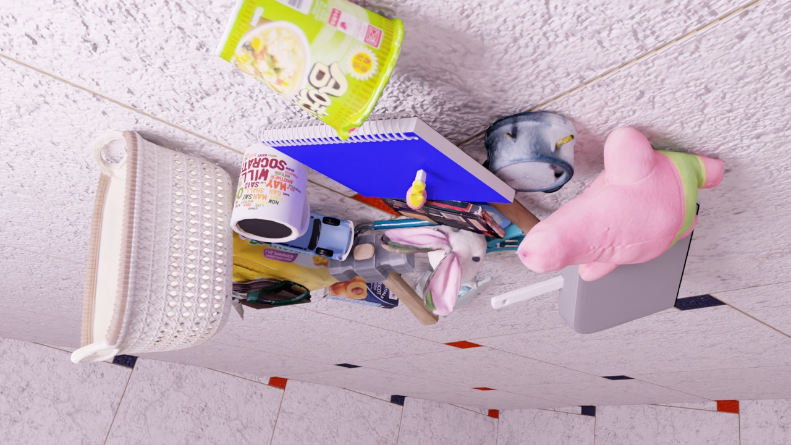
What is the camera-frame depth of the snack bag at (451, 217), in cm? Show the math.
Edge pixels: (381, 199), (503, 229)
Physical span parallel to the image plane ≈ 14.9 cm
Span in pixels = √((503 − 381)² + (229 − 199)²) = 126 px
Focal length ≈ 570 px
Distance = focal length × physical span / span in pixels = 570 × 14.9 / 126 = 67.4 cm
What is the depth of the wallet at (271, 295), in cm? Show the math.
Edge pixels: (233, 296), (309, 291)
Physical span parallel to the image plane ≈ 12.4 cm
Span in pixels = √((309 − 233)² + (296 − 291)²) = 76 px
Distance = focal length × physical span / span in pixels = 570 × 12.4 / 76 = 93.0 cm
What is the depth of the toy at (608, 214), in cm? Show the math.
Edge pixels: (643, 135), (531, 271)
Physical span parallel to the image plane ≈ 17.8 cm
Span in pixels = √((643 − 531)² + (271 − 135)²) = 176 px
Distance = focal length × physical span / span in pixels = 570 × 17.8 / 176 = 57.6 cm
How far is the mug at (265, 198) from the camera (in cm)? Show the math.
Edge pixels: (270, 146), (270, 242)
Physical span parallel to the image plane ≈ 11.0 cm
Span in pixels = 242 − 146 = 96 px
Distance = focal length × physical span / span in pixels = 570 × 11.0 / 96 = 65.3 cm
